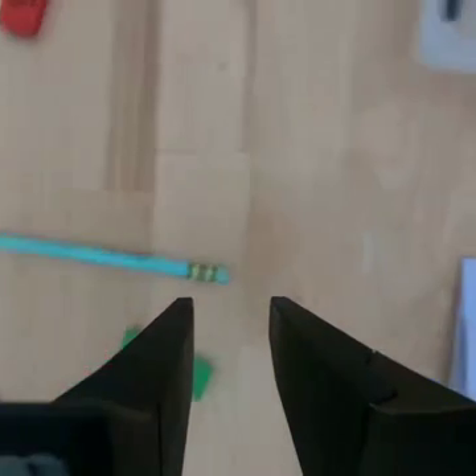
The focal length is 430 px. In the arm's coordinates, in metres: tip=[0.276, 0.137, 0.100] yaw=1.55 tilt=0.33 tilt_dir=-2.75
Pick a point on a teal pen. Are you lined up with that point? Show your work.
Teal pen: pixel (208, 273)
Spot straight below the gripper: (238, 261)
Offset right in the image ≈ -0.016 m
Offset up in the image ≈ -0.006 m
Image right, in the arm's axes = (cos(yaw), sin(yaw)) = (cos(1.55), sin(1.55)) = (0.021, 1.000)
Image up, in the arm's axes = (-sin(yaw), cos(yaw)) = (-1.000, 0.021)
Move = offset right * image right + offset up * image up = -0.016 * (0.021, 1.000) + (-0.006) * (-1.000, 0.021) = (0.006, -0.016) m
New position = tip + move = (0.276, 0.137) + (0.006, -0.016) = (0.282, 0.121) m
Distance to move = sqrt(0.006^2 + (-0.016)^2) = 0.017 m
Lined up (within 0.02 m)? 0.017 < 0.02, so yes
